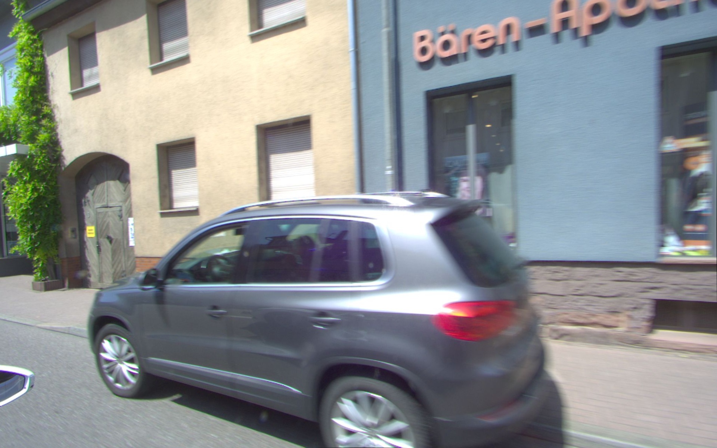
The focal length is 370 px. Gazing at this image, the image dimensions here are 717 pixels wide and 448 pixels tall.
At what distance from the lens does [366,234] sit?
7.50 ft

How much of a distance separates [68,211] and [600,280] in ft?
35.5

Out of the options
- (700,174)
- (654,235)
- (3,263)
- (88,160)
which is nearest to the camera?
(654,235)

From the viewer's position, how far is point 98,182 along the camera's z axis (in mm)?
8533

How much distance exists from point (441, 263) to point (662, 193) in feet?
11.4

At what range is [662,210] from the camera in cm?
395

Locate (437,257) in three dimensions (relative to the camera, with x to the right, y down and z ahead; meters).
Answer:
(0.43, 0.14, 2.02)

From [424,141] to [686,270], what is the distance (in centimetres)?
309

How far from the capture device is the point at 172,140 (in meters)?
6.94

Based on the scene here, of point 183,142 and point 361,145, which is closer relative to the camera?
point 361,145

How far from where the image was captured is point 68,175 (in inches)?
347

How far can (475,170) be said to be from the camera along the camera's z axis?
4.77m

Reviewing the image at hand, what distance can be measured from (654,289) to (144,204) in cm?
830

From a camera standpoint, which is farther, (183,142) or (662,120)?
(183,142)

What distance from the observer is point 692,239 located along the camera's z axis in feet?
13.6

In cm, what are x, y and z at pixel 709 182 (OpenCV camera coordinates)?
(378, -50, 395)

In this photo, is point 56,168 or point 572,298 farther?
point 56,168

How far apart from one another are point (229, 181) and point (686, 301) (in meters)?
6.35

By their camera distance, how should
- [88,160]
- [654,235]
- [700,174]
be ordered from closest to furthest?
[654,235] < [700,174] < [88,160]

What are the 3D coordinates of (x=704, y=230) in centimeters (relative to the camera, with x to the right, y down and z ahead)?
(379, 0, 402)

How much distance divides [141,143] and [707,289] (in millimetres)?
8934

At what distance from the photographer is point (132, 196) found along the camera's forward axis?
7.53 meters

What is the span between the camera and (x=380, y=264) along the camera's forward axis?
2151 millimetres
